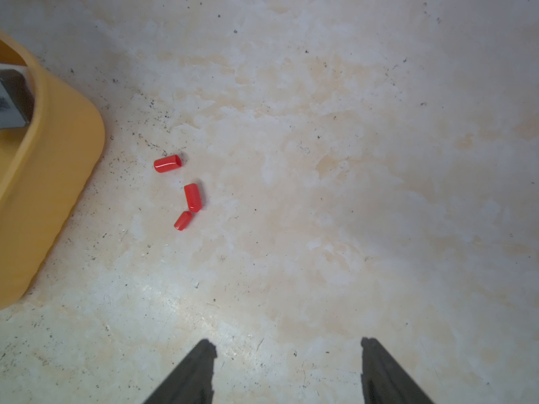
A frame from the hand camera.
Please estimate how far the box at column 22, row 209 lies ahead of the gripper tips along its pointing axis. 9.1 cm
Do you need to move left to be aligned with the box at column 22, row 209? yes
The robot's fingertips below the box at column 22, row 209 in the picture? yes
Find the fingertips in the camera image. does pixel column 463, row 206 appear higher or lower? higher
